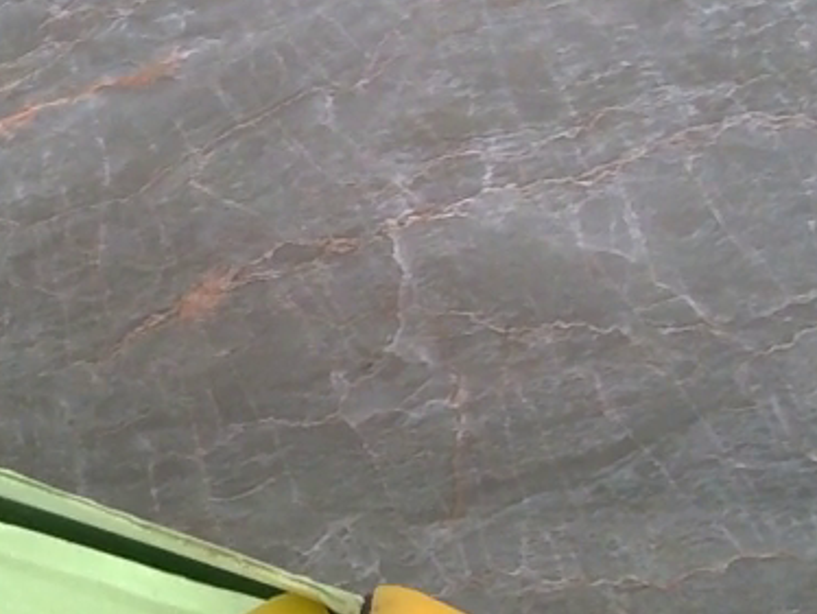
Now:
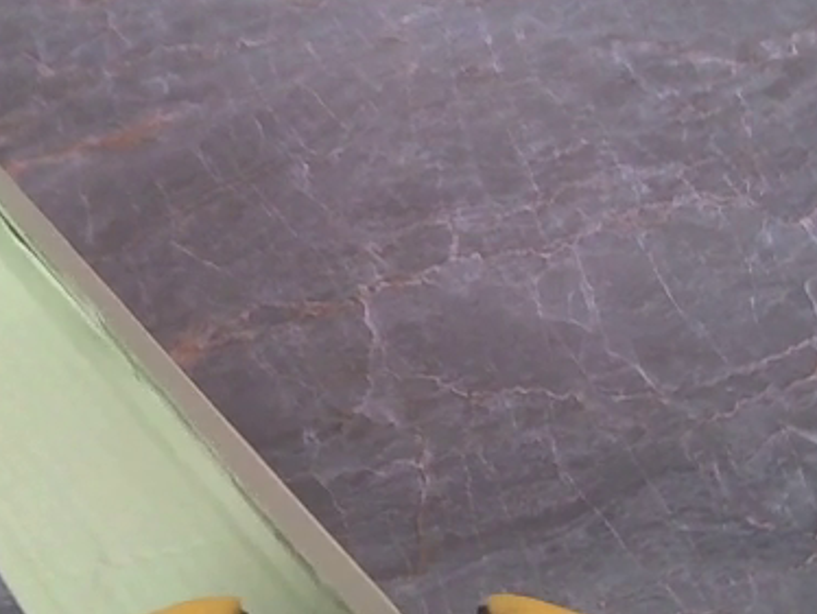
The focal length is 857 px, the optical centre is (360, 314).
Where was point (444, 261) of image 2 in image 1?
[477, 192]
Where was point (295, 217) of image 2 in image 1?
[319, 152]
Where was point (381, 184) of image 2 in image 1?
[409, 115]
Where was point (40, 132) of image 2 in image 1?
[54, 74]
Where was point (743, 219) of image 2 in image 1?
[800, 139]
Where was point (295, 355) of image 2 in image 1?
[322, 293]
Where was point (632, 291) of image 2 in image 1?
[680, 218]
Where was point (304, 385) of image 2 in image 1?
[332, 325]
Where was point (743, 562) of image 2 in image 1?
[806, 501]
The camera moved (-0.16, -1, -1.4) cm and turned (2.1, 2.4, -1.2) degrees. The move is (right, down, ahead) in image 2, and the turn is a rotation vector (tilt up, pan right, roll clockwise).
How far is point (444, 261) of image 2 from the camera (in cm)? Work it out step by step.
Same point in image 1: (477, 192)
Lens distortion: small
With the camera's turn undone = (477, 192) rotated by (-2.1, -2.4, 1.2) degrees = (442, 226)
Parallax in y = 226 - 261 = -35 px
Pixels from centre = 226 - 314 = -88 px
Depth = (focal length * move down - pixels from centre * move ahead) / parallax = (857 * (-1) - (-88) * (-1.4)) / (-35) = (-857 - 123.2) / (-35) = -980.2 / (-35) = 28.0 cm
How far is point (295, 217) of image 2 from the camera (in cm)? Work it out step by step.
Same point in image 1: (319, 152)
Lens distortion: small
With the camera's turn undone = (319, 152) rotated by (-2.1, -2.4, 1.2) degrees = (286, 183)
Parallax in y = 183 - 217 = -34 px
Pixels from centre = 183 - 314 = -131 px
Depth = (focal length * move down - pixels from centre * move ahead) / parallax = (857 * (-1) - (-131) * (-1.4)) / (-34) = (-857 - 183.4) / (-34) = -1040.4 / (-34) = 30.6 cm
